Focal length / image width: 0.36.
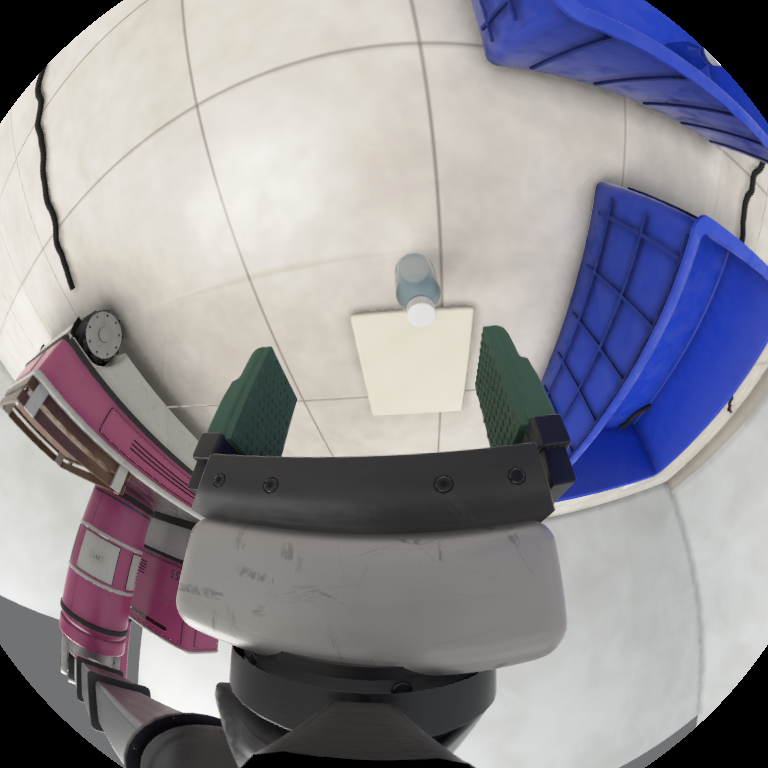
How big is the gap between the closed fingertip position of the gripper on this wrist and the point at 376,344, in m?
0.347

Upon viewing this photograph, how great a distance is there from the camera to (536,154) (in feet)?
0.788

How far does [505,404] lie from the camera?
89 mm

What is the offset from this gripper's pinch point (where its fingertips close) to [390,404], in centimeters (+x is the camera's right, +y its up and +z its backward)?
(1.6, -5.1, -45.4)

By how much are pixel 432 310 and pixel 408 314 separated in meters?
0.026

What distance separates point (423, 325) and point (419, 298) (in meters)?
0.031

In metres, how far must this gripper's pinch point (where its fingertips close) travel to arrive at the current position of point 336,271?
0.310

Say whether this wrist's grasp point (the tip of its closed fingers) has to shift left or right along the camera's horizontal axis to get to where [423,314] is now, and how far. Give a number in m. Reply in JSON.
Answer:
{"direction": "right", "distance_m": 0.045}

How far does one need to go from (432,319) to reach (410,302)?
3.0 cm

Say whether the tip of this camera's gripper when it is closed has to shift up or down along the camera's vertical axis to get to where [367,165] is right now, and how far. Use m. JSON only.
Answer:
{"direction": "up", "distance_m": 0.266}

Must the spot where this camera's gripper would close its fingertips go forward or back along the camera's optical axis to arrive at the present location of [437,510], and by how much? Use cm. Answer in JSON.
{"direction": "back", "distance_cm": 7.5}

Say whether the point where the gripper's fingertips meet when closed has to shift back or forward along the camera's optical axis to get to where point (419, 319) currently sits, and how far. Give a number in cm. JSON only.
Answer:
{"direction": "forward", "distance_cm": 16.7}

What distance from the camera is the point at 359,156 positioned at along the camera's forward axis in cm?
26.7

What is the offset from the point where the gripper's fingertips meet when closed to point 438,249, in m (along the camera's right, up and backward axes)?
(0.080, 0.182, -0.229)

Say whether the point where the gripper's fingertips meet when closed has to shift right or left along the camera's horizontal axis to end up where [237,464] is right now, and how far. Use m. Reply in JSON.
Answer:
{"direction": "left", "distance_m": 0.039}

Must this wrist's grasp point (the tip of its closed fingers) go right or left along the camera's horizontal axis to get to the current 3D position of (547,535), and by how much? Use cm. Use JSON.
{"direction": "right", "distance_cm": 3.8}

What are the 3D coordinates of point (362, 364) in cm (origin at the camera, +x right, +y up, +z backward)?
(-3.9, 3.5, -50.7)

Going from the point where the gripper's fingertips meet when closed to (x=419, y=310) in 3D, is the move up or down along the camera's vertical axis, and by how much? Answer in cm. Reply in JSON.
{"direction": "up", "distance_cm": 7.0}

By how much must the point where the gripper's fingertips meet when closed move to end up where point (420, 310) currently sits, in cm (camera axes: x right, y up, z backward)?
(4.2, 7.0, -15.9)

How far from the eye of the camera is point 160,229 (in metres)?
0.309
